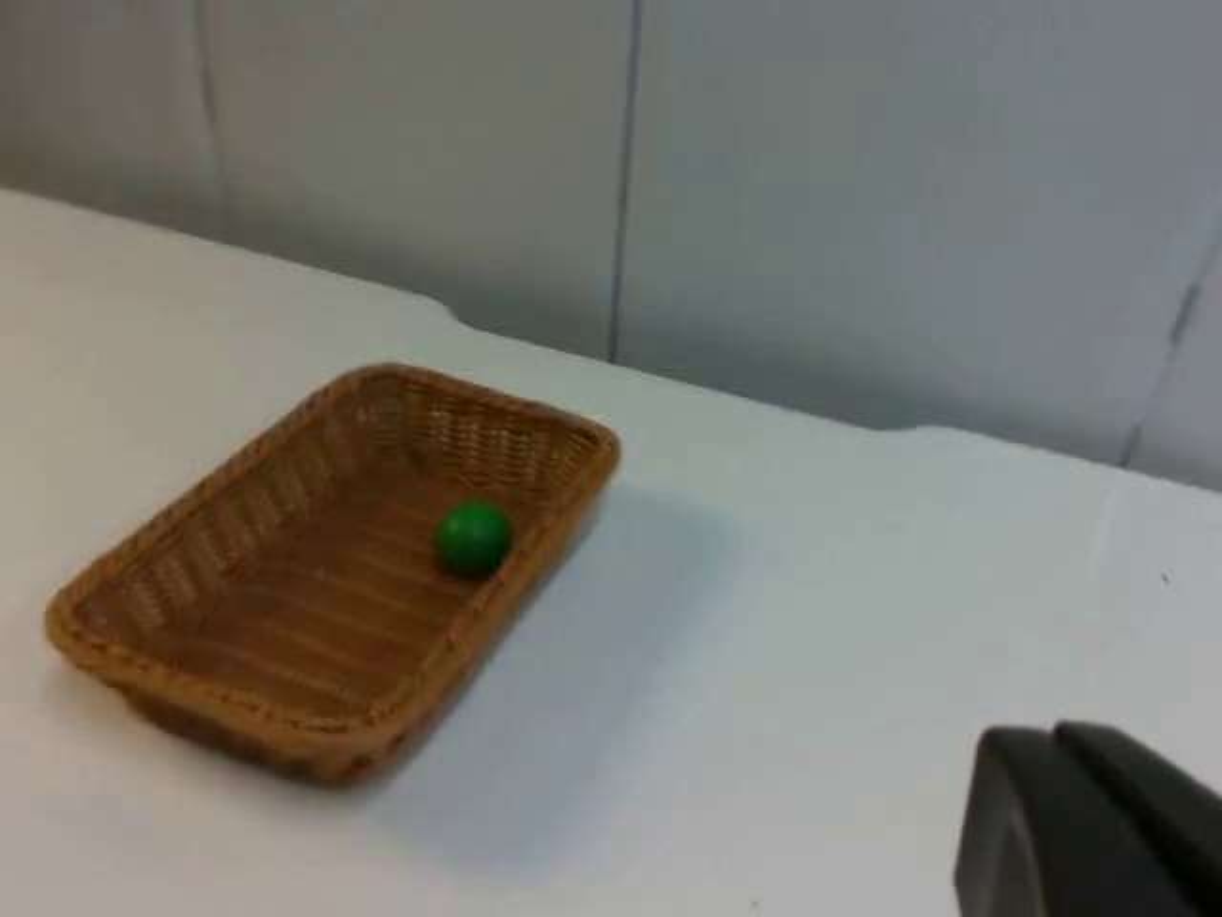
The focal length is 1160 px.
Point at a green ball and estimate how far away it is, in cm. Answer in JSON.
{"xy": [472, 533], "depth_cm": 66.8}
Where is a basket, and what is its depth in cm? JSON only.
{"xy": [281, 621], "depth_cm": 64.2}
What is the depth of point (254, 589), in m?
0.662
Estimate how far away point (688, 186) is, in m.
0.877
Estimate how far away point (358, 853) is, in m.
0.532
